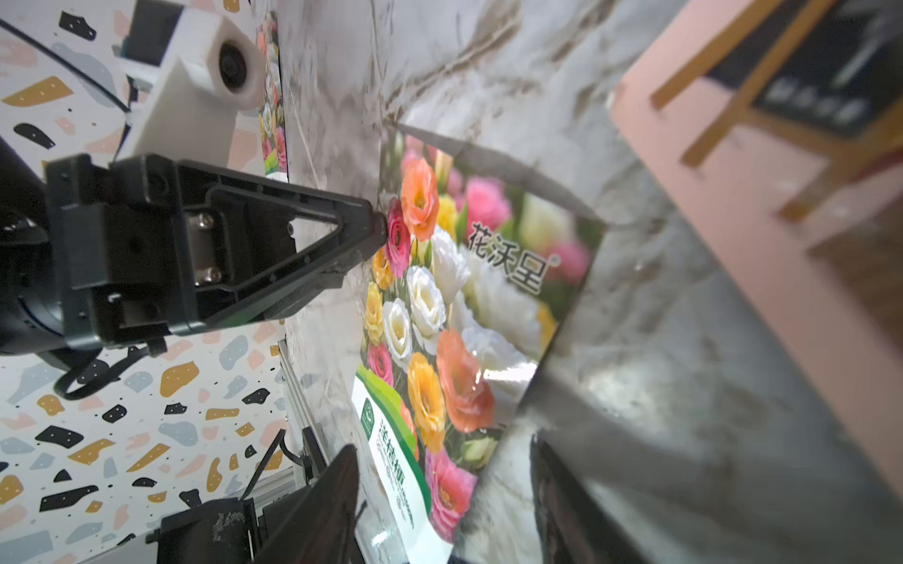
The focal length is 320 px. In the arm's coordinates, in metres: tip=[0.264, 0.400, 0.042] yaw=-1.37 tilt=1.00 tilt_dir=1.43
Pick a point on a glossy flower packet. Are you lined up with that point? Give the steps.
Glossy flower packet: at (478, 269)
Going straight down, the gripper lands at: (494, 436)
Error right in the picture ≈ -0.007 m
Error up in the picture ≈ 0.051 m
Picture right, in the arm's axes = (cos(yaw), sin(yaw)) = (cos(-1.37), sin(-1.37)) = (0.199, -0.980)
Picture up, in the arm's axes = (-sin(yaw), cos(yaw)) = (0.980, 0.199)
Move = error right × picture right + error up × picture up = -0.007 × (0.199, -0.980) + 0.051 × (0.980, 0.199) = (0.049, 0.017) m
Target = tip + move = (0.264, 0.400) + (0.049, 0.017) = (0.313, 0.417) m
Distance to move = √(0.049² + 0.017²) = 0.052 m
Lined up (within 0.02 m)? 0.052 ≥ 0.02, so no
